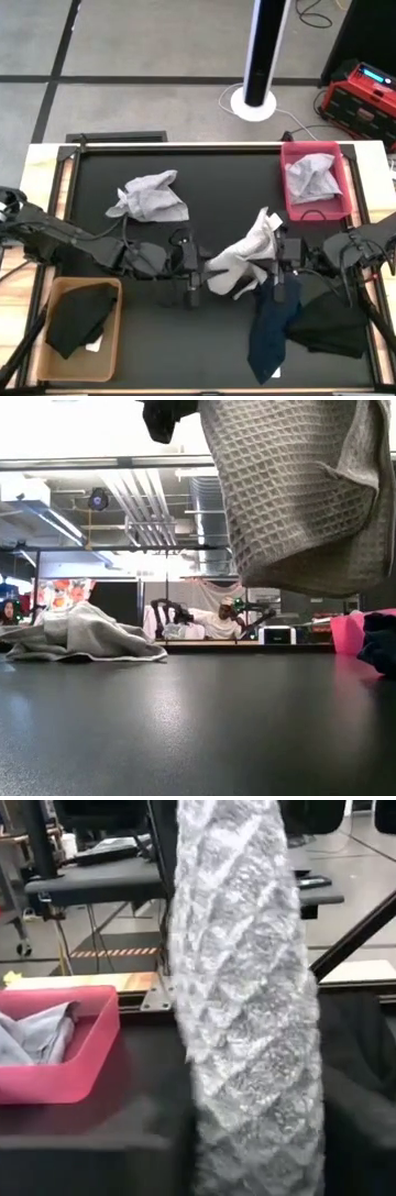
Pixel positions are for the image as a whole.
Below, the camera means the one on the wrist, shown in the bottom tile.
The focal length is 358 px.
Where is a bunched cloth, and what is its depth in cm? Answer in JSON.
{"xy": [251, 1141], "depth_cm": 6.9}
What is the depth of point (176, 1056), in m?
0.489
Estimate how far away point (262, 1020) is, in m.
0.067
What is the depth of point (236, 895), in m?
0.067
